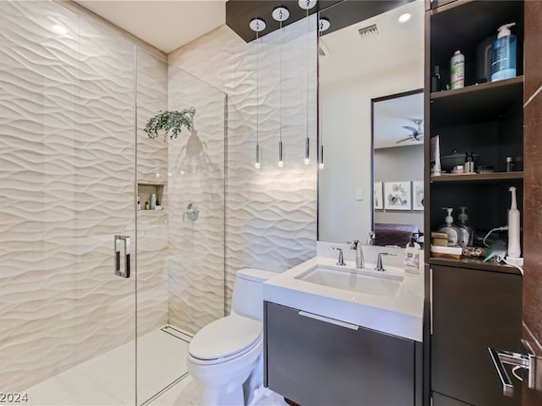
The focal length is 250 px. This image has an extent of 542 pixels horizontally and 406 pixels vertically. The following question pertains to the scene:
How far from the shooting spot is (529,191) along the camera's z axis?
0.44 m

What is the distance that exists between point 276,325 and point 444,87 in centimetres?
132

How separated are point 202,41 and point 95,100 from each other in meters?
1.03

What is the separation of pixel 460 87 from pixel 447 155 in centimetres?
33

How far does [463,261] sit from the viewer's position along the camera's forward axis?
2.92 feet

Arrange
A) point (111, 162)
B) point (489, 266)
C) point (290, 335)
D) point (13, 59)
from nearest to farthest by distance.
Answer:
point (489, 266) < point (290, 335) < point (13, 59) < point (111, 162)

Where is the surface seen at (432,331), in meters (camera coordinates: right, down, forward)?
(0.60, 0.48, 0.92)

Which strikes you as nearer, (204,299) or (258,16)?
(258,16)

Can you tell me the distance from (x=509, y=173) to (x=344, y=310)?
0.75 metres

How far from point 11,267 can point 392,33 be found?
9.02 ft

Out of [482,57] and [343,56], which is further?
[343,56]

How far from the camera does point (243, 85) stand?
6.61ft

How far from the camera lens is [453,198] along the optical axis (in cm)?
114

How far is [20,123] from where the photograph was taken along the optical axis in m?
1.63

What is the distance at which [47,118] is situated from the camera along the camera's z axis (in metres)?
1.75

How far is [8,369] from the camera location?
1572mm

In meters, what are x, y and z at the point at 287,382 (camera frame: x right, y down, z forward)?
(0.08, 0.85, 1.19)

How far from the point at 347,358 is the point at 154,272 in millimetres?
1889

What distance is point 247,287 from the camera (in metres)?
1.78

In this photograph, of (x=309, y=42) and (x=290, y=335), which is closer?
(x=290, y=335)

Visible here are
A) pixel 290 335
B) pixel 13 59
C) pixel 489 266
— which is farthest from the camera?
pixel 13 59

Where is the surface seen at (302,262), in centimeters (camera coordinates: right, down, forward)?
(22, 42, 173)

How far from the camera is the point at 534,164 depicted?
1.36 feet
